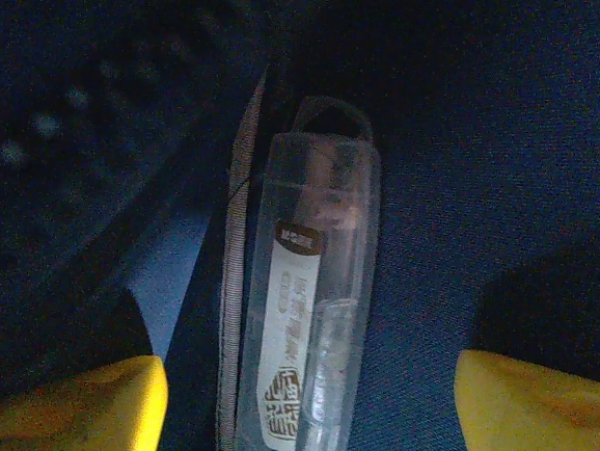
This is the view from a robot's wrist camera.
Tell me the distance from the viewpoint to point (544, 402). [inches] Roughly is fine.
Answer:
Estimated at 3 in.
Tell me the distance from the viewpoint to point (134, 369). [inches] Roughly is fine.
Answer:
Estimated at 3 in.
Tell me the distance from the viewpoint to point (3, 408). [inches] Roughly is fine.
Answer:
Estimated at 3 in.
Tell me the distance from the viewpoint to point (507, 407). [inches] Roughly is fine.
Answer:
Estimated at 3 in.
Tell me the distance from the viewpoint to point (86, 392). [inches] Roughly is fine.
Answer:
Estimated at 3 in.
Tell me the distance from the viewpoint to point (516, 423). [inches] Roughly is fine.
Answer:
Estimated at 3 in.
